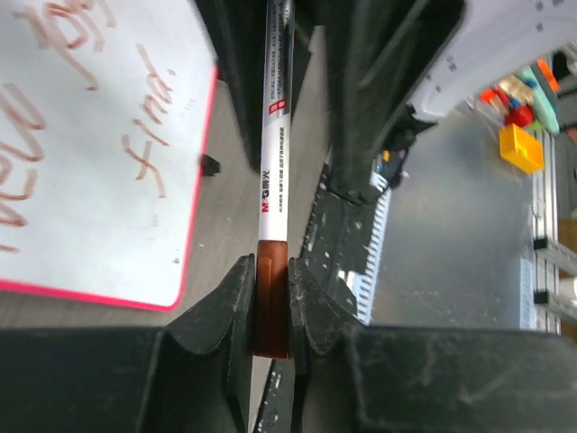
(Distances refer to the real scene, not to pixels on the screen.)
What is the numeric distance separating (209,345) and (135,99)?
330mm

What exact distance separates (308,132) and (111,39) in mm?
329

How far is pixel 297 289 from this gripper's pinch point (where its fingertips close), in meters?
0.043

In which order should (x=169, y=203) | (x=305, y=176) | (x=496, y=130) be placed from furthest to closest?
1. (x=496, y=130)
2. (x=305, y=176)
3. (x=169, y=203)

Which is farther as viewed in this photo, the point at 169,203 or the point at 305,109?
the point at 305,109

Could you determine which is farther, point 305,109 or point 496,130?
point 496,130

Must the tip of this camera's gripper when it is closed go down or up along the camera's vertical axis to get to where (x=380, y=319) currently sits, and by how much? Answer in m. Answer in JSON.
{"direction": "down", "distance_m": 0.130}

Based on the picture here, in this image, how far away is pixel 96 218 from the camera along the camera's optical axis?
299 mm

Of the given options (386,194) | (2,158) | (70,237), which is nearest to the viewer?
(2,158)

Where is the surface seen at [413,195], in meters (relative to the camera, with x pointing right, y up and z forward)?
(0.211, 0.036, 0.669)

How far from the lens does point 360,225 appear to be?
0.589 metres

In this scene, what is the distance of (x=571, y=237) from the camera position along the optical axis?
1664mm

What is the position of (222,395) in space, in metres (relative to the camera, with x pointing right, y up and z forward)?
(-0.011, -0.029, 0.062)

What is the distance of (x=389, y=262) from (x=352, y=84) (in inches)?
19.74

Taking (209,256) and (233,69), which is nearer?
(233,69)

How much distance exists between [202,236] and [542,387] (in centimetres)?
45.2

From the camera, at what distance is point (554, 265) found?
2.701ft

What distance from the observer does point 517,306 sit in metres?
0.729

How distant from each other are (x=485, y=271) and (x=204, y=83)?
57.9 cm

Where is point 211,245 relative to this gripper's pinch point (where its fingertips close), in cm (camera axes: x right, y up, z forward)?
(-8.6, -1.7, 32.0)

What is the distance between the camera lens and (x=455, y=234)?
697 millimetres

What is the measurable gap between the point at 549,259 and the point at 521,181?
0.561ft

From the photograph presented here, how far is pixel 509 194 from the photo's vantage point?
81.5 centimetres

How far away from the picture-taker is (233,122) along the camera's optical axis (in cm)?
53.1

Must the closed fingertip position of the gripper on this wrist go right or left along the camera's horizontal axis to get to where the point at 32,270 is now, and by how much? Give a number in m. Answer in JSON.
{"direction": "left", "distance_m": 0.158}

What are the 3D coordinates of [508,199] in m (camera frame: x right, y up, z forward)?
(0.449, 0.034, 0.809)

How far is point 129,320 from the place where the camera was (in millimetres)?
401
